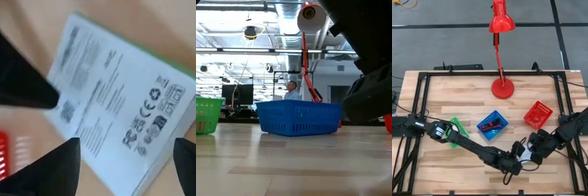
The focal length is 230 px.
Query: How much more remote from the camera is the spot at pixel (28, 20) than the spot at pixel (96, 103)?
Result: Around 97 millimeters, I think.
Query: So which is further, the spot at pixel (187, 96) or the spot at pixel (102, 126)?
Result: It would be the spot at pixel (102, 126).
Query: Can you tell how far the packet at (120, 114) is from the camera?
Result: 152 millimeters from the camera.
